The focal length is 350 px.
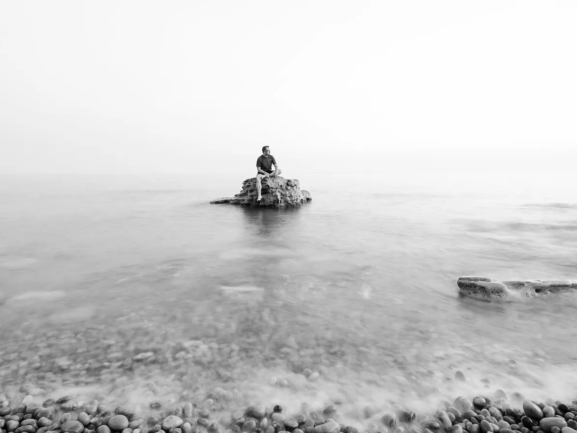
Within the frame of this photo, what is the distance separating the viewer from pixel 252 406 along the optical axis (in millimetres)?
2560

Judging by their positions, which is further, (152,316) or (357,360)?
(152,316)

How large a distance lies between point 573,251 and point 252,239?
6.84 metres

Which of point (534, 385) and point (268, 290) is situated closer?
point (534, 385)

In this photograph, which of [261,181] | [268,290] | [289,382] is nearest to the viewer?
[289,382]

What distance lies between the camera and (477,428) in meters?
2.45

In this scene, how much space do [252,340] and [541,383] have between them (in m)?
2.47

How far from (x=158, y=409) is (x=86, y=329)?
66.7 inches

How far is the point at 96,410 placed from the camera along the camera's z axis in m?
2.44

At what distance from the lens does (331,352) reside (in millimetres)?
3355

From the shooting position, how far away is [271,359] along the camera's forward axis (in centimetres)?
321

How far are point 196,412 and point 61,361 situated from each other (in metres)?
1.53

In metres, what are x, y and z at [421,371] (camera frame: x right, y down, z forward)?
(1.13, 1.33, 3.11)

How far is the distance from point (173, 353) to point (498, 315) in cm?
371

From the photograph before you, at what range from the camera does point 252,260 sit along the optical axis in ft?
22.0

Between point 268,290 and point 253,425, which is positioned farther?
point 268,290

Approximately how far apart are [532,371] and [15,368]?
450 centimetres

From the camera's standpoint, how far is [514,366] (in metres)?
3.23

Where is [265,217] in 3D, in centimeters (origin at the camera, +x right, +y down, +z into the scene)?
(-84, 3, 1182)

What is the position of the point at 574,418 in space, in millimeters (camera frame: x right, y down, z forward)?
(1964, 1403, 2582)

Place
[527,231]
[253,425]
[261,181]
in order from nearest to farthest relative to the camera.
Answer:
[253,425] < [527,231] < [261,181]

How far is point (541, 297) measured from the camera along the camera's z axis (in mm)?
4910

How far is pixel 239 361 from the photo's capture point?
124 inches
